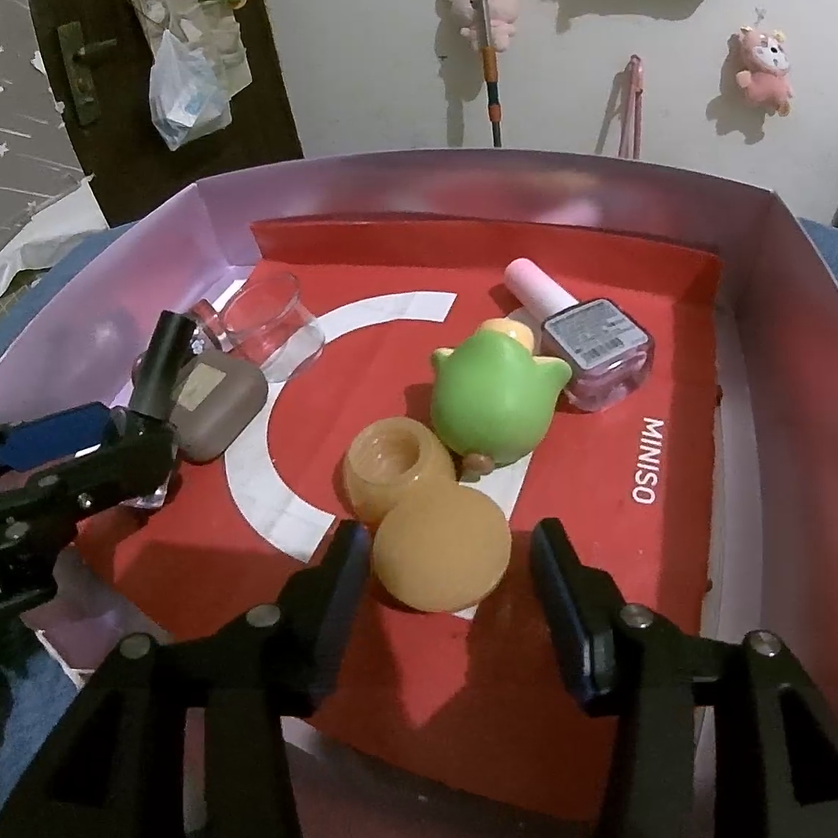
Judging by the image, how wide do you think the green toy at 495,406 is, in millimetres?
The green toy at 495,406: about 45 mm.
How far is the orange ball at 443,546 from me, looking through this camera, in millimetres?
111 mm, roughly.
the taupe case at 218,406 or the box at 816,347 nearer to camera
The box, I think.
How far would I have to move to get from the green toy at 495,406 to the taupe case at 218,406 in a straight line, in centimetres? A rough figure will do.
Roughly 11 cm.
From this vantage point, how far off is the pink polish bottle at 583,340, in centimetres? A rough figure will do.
The depth is 15 cm.
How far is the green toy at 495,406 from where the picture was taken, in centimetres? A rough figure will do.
The camera is 13 cm from the green toy at 495,406.
